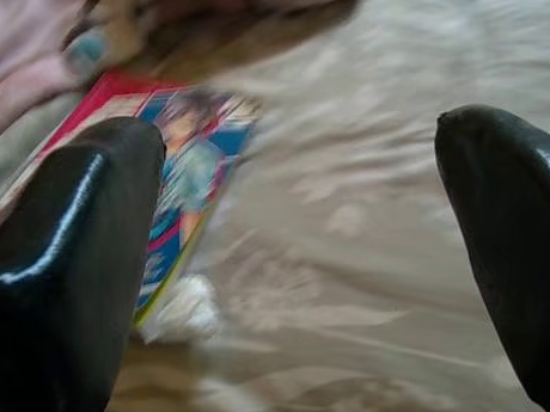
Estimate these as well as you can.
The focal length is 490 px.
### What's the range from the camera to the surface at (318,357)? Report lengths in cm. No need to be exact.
29cm

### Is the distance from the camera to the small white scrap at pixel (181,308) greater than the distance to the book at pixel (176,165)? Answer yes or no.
No

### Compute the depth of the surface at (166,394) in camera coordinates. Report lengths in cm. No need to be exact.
29cm

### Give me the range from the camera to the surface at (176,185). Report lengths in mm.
357mm

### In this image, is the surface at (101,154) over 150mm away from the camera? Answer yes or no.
No

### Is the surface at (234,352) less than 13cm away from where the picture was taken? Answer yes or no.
No

